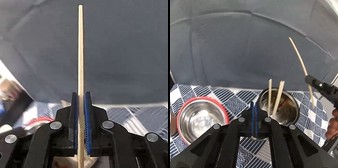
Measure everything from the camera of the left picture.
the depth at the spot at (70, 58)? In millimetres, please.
318 millimetres

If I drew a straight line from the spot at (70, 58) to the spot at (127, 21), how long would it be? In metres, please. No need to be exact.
0.16 metres

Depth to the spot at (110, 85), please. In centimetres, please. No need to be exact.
33 centimetres

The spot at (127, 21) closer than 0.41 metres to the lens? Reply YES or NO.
YES

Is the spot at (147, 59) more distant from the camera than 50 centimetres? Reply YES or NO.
NO

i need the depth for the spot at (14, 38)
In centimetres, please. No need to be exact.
35 centimetres

